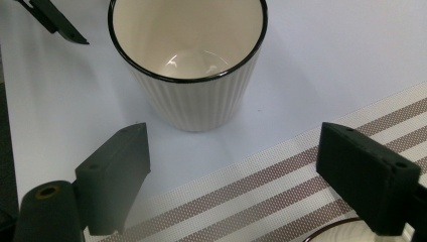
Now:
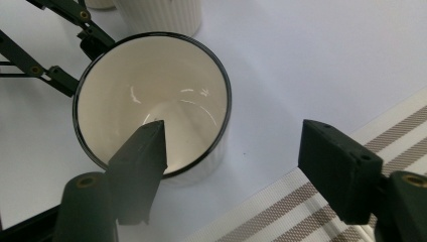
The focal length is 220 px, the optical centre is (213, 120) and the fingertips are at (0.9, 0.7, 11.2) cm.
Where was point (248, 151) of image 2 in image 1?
[263, 109]
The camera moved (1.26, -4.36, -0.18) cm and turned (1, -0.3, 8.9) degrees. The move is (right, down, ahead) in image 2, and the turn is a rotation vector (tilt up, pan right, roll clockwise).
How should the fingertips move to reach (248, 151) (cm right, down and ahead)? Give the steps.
Match in image 1: (263, 109)
Lens distortion: small
Without the rotation = (263, 109) rotated by (-1, 0.3, -8.9) degrees = (262, 105)
Parallax in y = 105 - 151 = -46 px
Pixels from centre = 105 - 120 = -15 px
Depth = (focal length · move down - pixels from centre · move ahead) / parallax = (220 · (-4.36) - (-15) · (-0.18)) / (-46) = (-959.2 - 2.7) / (-46) = -961.9 / (-46) = 20.9 cm
Right of the camera = (x - centre x) · depth / focal length = (248 - 213) · 20.9 / 220 = 3.3 cm
Down from the camera = (y - centre y) · depth / focal length = (151 - 120) · 20.9 / 220 = 2.9 cm
From the fingertips = (right, down, depth) - fingertips = (3.3, 2.9, 20.9) - (0.9, 0.7, 11.2) = (2.4, 2.2, 9.7) cm
Would closing now pinch that exact spot? no
